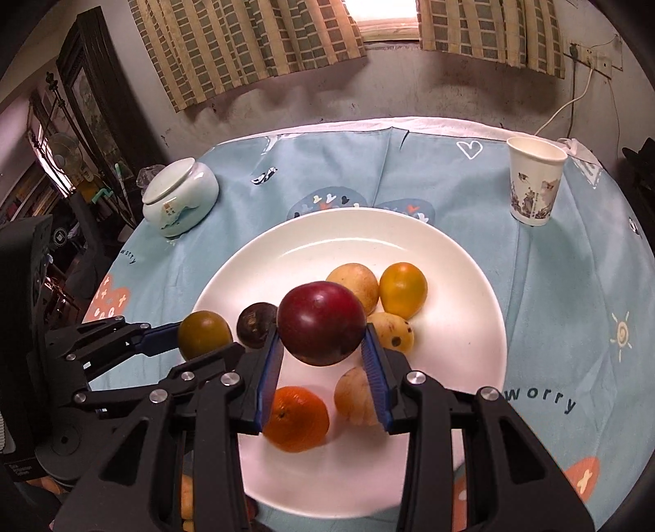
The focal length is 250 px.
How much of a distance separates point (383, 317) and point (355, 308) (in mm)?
57

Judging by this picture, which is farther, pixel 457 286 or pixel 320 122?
pixel 320 122

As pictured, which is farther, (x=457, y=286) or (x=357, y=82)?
(x=357, y=82)

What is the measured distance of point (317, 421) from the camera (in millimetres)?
130

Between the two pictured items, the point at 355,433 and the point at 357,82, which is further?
the point at 357,82

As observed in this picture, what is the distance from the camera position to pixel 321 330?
0.321 ft

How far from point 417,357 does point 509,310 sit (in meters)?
0.090

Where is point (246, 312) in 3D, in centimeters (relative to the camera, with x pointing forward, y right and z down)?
(20.3, -6.6, 3.8)

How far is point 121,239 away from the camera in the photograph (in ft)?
5.883

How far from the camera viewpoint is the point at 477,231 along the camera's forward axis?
8.60 inches

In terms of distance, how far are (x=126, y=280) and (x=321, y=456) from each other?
0.391 metres

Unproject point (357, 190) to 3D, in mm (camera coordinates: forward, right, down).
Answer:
(299, 40, -94)

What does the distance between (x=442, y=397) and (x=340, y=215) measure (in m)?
0.197

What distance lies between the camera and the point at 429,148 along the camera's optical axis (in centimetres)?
31.4

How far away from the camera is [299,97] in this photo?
2.659ft

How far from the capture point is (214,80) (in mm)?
735

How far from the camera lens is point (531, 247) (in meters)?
0.187

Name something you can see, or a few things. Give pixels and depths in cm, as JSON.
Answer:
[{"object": "dark red fruit", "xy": [321, 323], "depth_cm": 9.8}, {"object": "tan fruit", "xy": [353, 395], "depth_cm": 13.4}, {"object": "spotted yellow fruit", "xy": [395, 332], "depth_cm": 14.9}, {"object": "orange-yellow fruit", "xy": [403, 289], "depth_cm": 16.9}, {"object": "orange", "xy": [296, 421], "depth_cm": 12.7}]
